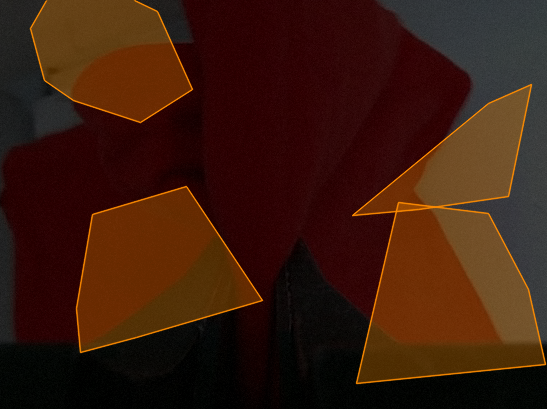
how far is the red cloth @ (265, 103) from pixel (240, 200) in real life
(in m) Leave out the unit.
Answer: 0.024
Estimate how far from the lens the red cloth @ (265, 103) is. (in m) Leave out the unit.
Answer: 0.130
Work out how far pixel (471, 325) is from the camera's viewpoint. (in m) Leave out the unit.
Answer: 0.316
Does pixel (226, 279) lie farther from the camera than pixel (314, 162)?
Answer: No
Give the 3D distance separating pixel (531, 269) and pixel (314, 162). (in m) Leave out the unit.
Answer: 0.236
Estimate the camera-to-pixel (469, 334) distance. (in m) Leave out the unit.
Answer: 0.312
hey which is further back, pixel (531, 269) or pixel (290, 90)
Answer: pixel (531, 269)
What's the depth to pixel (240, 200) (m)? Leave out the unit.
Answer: 0.123
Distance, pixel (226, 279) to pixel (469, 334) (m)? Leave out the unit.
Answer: 0.241
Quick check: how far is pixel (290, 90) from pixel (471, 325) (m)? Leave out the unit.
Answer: 0.230
